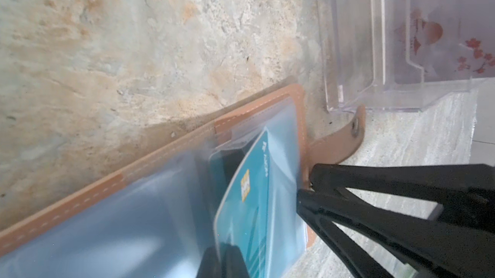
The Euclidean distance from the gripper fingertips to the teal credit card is 17mm.
